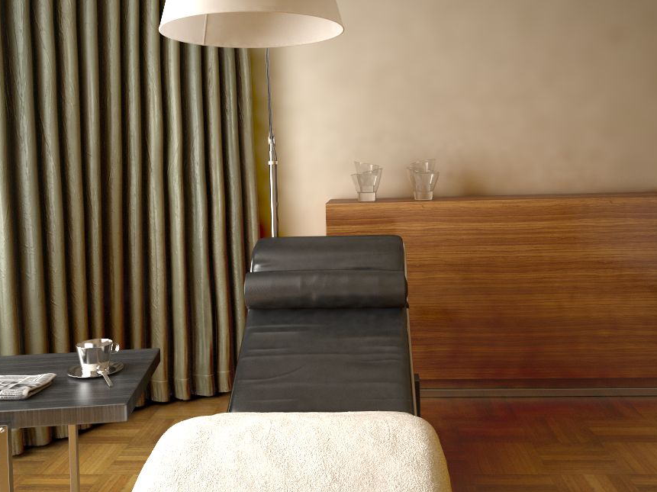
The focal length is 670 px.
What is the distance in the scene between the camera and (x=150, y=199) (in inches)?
119

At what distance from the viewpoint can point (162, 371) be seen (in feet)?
10.2

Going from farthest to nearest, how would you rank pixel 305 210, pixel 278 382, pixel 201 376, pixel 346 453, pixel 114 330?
pixel 305 210 → pixel 201 376 → pixel 114 330 → pixel 278 382 → pixel 346 453

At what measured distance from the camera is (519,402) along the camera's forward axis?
3059mm

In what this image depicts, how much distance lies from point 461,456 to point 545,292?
902 millimetres

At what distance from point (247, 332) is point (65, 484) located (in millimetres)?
816

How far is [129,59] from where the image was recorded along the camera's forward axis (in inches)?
113

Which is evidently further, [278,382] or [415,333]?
[415,333]

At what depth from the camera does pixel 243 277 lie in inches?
129

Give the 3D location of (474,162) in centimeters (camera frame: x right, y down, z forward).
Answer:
(75, -43, 343)

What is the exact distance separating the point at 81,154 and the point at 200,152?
52 centimetres

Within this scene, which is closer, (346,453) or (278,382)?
(346,453)

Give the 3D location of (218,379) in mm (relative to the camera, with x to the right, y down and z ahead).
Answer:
(-515, 623, 3245)

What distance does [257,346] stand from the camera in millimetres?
2306

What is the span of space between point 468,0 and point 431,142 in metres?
0.75

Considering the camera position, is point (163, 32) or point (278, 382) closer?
point (163, 32)

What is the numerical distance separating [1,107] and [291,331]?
1.36 m

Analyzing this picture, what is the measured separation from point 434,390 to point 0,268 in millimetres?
1903

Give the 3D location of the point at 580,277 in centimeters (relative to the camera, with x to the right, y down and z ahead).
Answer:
(113, 14, 303)

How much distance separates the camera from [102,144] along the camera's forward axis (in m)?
2.87

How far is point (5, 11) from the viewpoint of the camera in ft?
8.28

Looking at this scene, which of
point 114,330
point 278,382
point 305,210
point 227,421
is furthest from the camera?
point 305,210

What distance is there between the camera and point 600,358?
10.1 ft
